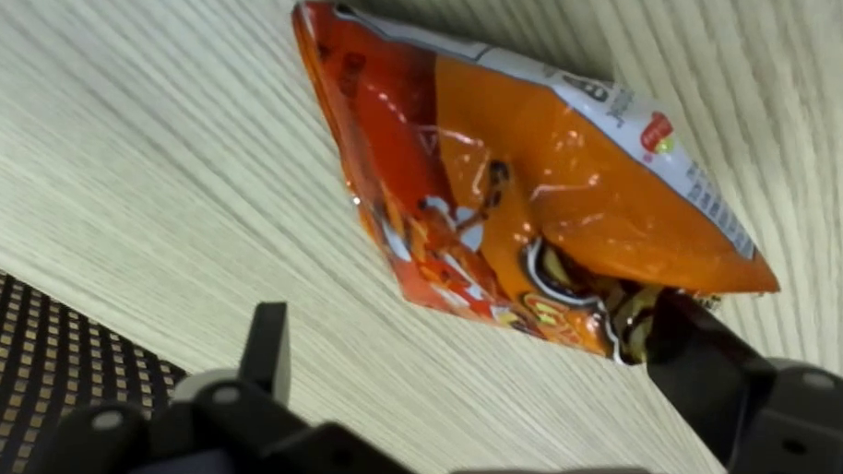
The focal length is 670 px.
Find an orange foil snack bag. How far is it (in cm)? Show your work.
Position in the image: (544, 212)
Opposite edges: (336, 141), (766, 264)
Apparent size = √((766 − 336)² + (264 − 141)²) = 447 px
Actual size ≈ 9.8 cm
Distance = focal length × actual size ÷ apparent size = 670 × 9.8 ÷ 447 = 14.7 cm
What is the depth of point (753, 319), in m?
0.265
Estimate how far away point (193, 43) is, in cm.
17.0
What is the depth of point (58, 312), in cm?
54.8
